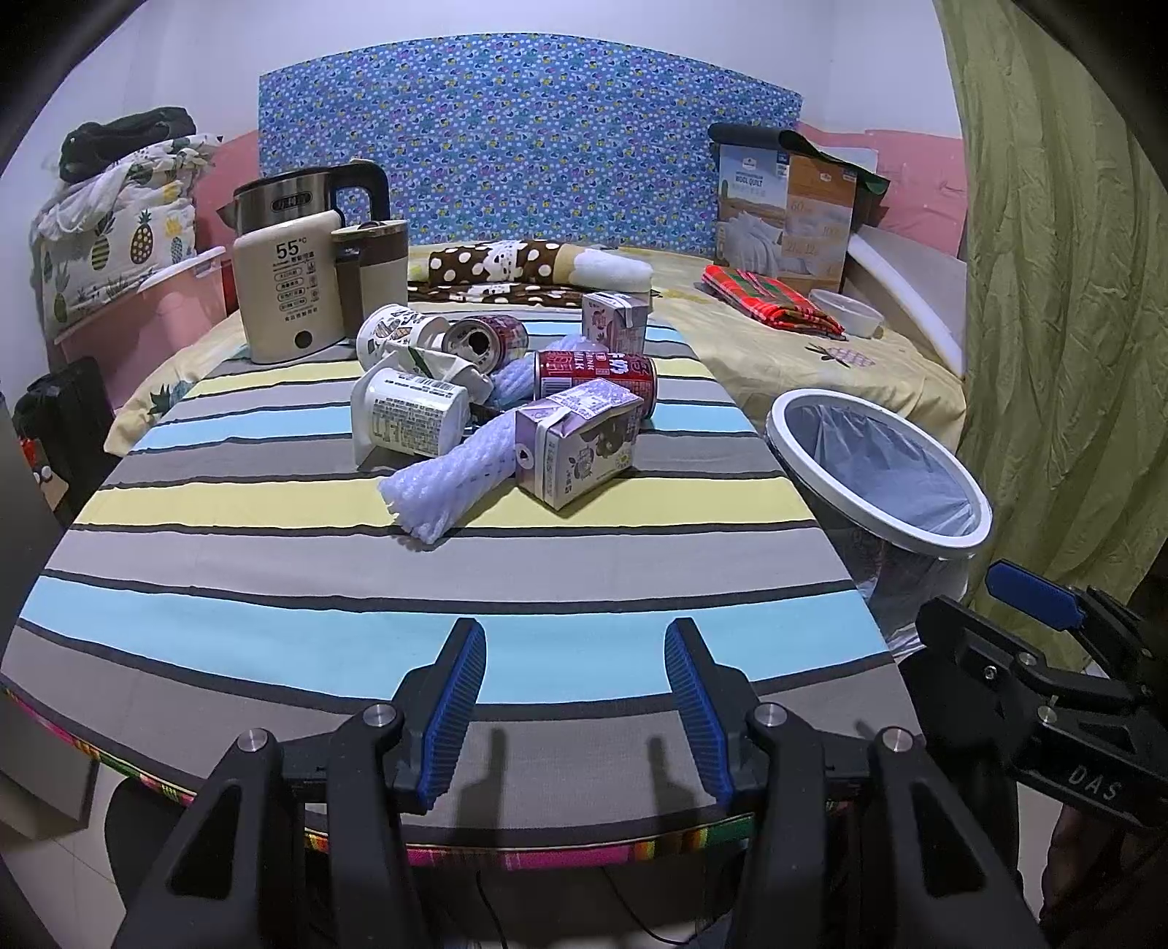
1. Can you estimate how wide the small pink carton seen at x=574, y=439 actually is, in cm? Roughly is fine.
8
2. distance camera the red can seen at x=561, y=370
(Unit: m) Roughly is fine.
0.30
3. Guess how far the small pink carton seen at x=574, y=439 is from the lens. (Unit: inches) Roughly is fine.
9
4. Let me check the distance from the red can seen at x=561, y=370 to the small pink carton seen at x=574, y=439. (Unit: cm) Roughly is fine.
9
